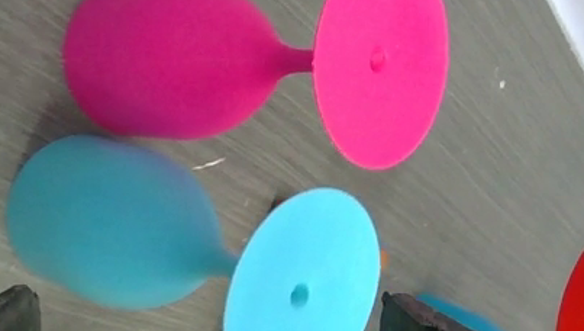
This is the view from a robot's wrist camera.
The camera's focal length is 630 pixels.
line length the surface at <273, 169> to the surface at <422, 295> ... 235 mm
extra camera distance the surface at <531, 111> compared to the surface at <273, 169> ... 256 mm
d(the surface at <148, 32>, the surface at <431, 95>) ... 120 mm
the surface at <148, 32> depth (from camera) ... 271 mm
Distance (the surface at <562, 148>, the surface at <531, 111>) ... 102 mm
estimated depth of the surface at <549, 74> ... 697 mm
